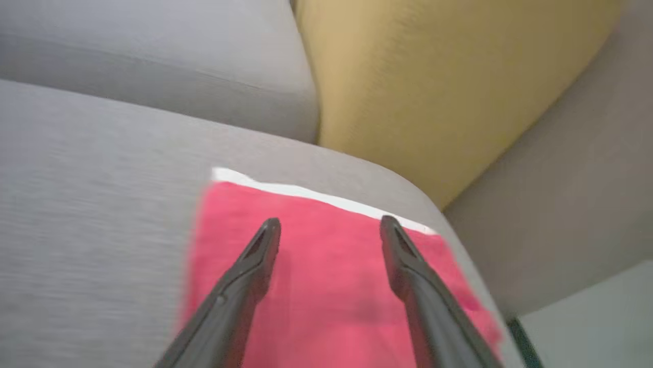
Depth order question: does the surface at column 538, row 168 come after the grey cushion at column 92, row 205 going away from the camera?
Yes
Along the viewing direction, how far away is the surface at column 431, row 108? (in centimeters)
35.4 cm
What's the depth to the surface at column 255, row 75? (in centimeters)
39.0 cm
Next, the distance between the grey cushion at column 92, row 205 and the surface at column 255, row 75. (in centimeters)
32.4 cm
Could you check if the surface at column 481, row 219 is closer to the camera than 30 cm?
No
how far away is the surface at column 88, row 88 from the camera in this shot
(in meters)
0.311 m
